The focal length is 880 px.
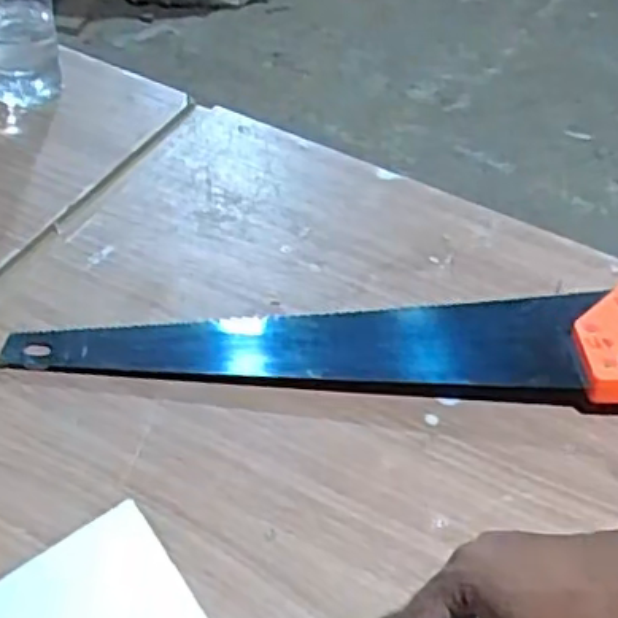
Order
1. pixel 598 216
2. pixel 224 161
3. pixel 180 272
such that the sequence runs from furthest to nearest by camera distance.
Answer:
pixel 598 216
pixel 224 161
pixel 180 272

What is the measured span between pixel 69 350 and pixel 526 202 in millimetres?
1579

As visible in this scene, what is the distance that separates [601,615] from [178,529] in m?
0.248

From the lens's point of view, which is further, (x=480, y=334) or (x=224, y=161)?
(x=224, y=161)

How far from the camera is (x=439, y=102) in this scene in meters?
2.256

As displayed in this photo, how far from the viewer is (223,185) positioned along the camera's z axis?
741mm

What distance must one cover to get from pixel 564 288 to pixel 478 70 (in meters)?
1.846

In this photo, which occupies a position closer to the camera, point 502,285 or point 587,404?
point 587,404

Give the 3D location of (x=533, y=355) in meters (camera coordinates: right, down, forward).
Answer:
(0.157, 0.032, 0.616)

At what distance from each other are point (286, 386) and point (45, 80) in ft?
1.330

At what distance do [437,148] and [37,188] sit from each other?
151.6 cm

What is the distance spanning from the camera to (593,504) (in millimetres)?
553

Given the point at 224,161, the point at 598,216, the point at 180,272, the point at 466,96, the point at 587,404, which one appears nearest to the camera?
the point at 587,404

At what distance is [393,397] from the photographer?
602 millimetres

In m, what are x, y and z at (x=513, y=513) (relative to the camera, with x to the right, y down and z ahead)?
(0.127, 0.126, 0.548)

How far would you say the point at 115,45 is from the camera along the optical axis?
2.320 meters

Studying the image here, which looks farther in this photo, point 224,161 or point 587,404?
point 224,161

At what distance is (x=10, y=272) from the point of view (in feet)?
2.150

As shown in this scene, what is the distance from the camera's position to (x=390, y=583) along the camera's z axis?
511 millimetres

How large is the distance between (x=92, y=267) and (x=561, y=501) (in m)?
0.370

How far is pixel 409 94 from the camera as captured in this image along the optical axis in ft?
7.443

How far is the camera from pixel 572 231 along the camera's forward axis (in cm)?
202.6

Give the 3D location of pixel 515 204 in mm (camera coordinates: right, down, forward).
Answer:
(474, -241, 2004)
